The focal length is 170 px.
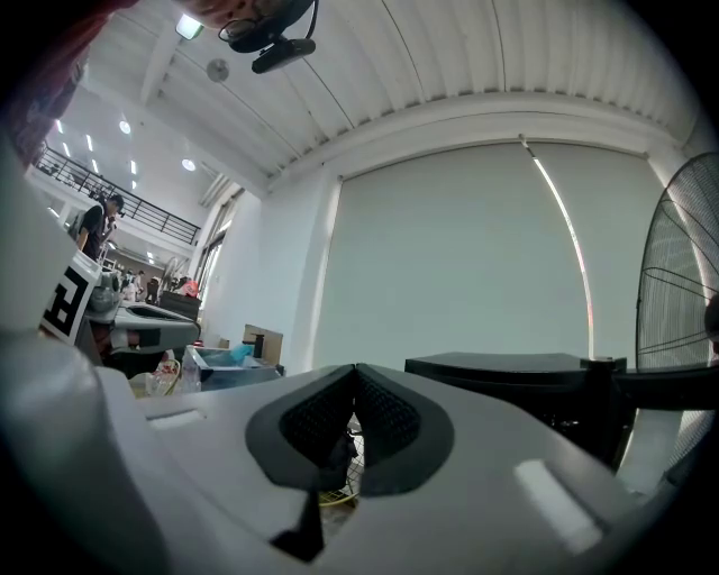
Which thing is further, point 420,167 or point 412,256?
point 420,167

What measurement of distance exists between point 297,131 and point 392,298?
1913 mm

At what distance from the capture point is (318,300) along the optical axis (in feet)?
4.18

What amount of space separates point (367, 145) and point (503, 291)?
5.120 ft

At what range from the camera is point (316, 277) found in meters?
1.28

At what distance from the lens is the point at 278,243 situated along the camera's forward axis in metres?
1.47

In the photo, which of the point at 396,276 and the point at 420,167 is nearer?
the point at 396,276

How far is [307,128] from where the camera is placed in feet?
4.39

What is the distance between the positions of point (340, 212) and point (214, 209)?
456.3cm

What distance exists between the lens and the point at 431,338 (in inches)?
33.54

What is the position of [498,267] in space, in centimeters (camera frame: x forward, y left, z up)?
(77.7, -78.0, 8.5)

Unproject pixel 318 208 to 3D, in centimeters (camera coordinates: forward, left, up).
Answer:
(134.8, 32.7, 63.4)

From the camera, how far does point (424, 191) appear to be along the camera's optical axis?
44.62 inches

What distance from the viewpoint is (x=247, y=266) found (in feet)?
5.39

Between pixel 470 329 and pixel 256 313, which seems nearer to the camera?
pixel 470 329

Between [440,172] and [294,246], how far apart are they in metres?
1.31

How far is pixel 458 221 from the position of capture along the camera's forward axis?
95.3cm
